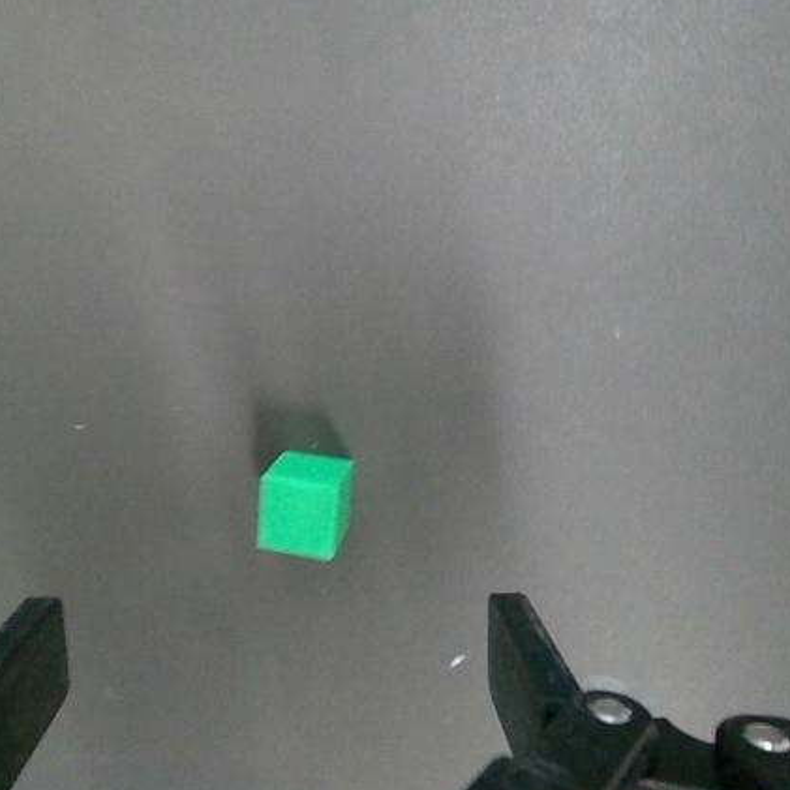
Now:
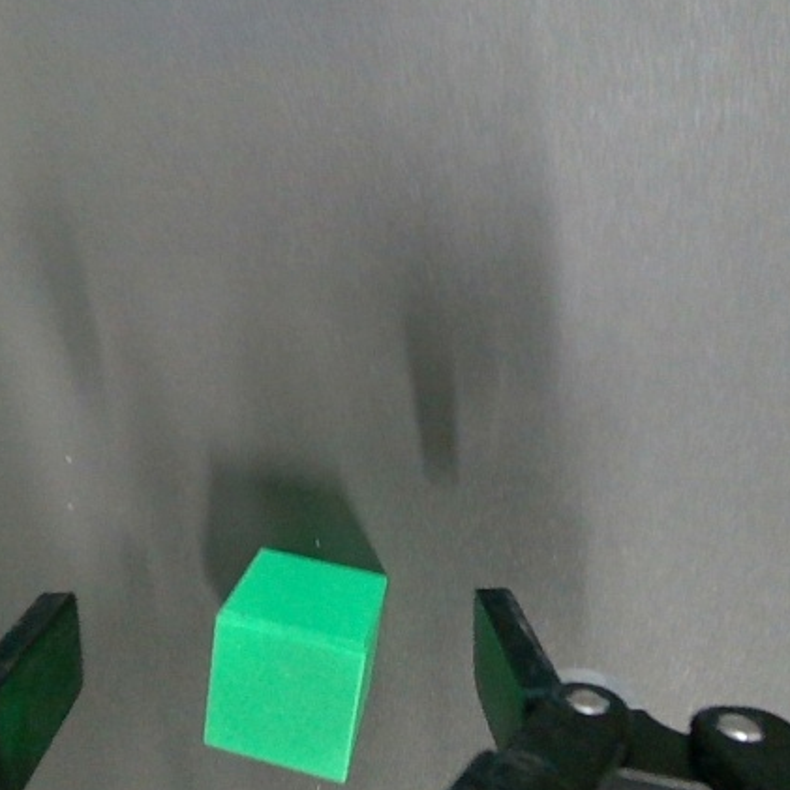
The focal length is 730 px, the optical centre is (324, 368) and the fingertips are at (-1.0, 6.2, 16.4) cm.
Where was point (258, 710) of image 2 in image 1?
[285, 521]
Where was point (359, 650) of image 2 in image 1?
[334, 488]
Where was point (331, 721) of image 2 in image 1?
[323, 522]
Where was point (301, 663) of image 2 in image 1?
[305, 496]
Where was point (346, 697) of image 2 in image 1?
[329, 512]
